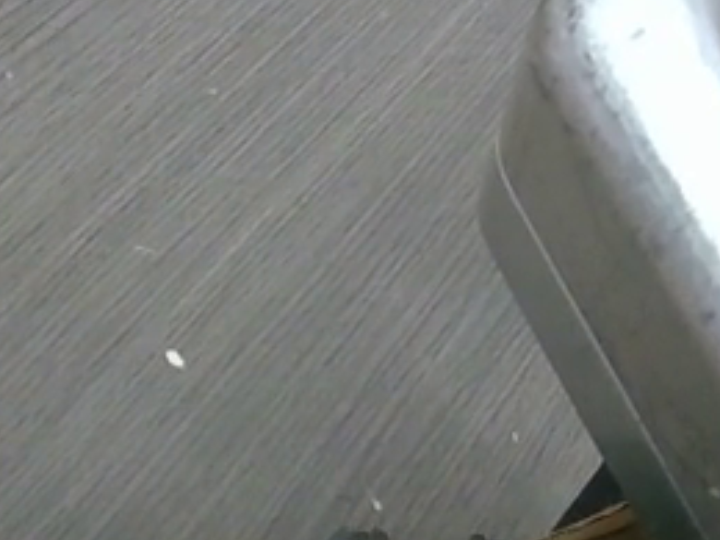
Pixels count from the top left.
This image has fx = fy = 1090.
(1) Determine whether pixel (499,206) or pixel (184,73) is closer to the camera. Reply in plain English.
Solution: Pixel (499,206), it seems.
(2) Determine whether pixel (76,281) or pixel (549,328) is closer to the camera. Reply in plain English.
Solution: Pixel (549,328), it seems.
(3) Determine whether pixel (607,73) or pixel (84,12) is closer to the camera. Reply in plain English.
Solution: Pixel (607,73), it seems.
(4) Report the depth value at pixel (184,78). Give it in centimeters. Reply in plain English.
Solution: Pixel (184,78) sits about 31 centimetres away.
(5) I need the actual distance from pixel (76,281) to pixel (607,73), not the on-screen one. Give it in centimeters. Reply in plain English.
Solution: roughly 22 centimetres
